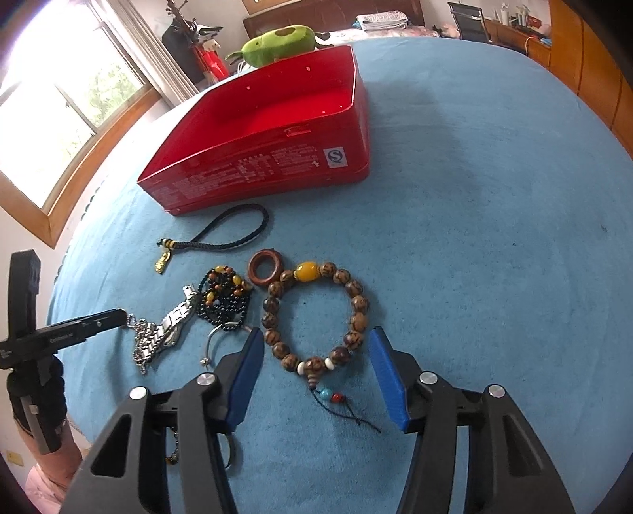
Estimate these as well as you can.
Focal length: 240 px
For this image, determine the depth of the spot at pixel (483, 95).
A. 10.3 cm
B. 20.4 cm
B. 20.4 cm

I want to know how far the spot at pixel (175, 308) is from the camera.
A. 12.6 cm
B. 19.4 cm
B. 19.4 cm

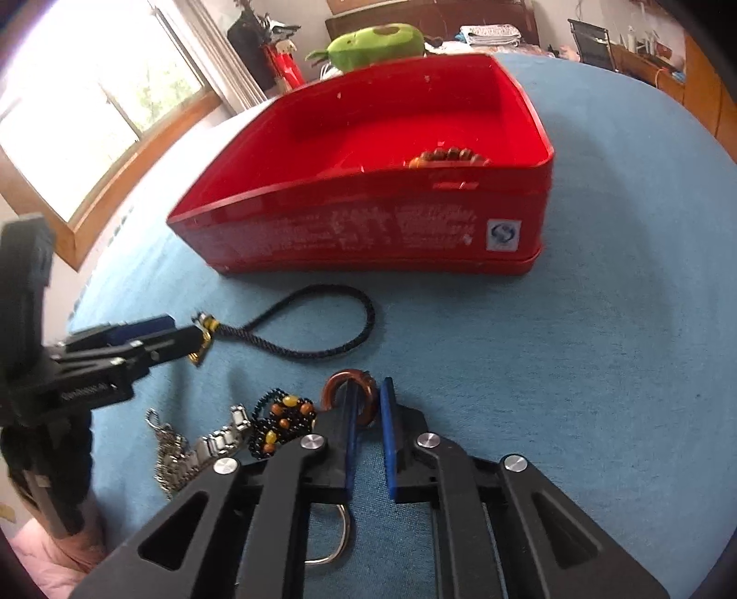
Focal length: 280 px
For this image, determine the depth of the spot at pixel (152, 178).
A. 110.5 cm
B. 437.5 cm
C. 219.9 cm
D. 870.5 cm
A. 110.5 cm

I want to know how far the spot at pixel (477, 277) is from the camera.
A. 28.3 cm
B. 14.3 cm
B. 14.3 cm

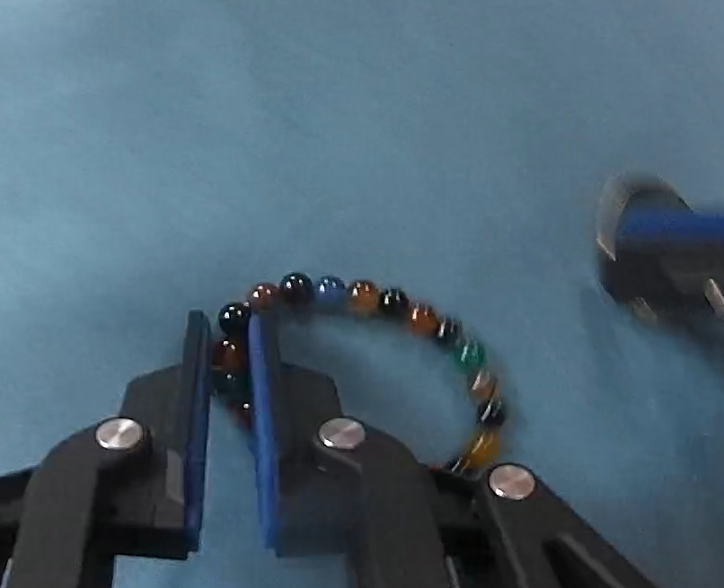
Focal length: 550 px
For this image, determine the depth of the spot at pixel (705, 166).
A. 18.5 cm
B. 8.8 cm
C. 81.6 cm
D. 38.8 cm
A. 18.5 cm

I want to know how far the spot at pixel (13, 84) is from the camera.
A. 19.8 cm
B. 13.4 cm
B. 13.4 cm

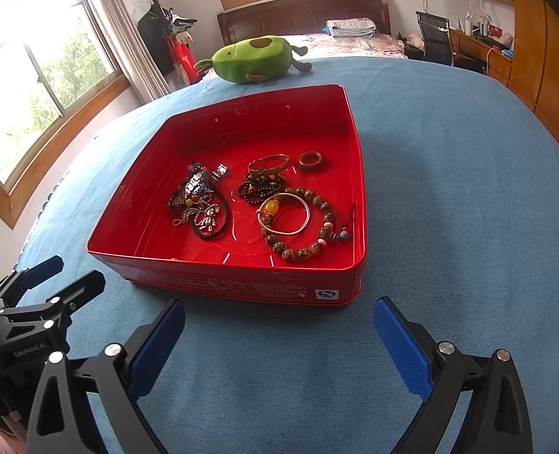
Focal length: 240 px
For this image, determine the depth of the spot at pixel (163, 396).
A. 21.7 cm
B. 14.8 cm
B. 14.8 cm

I want to know how far the spot at pixel (159, 350) is from the camera.
A. 4.0 cm
B. 2.1 cm
C. 7.6 cm
C. 7.6 cm

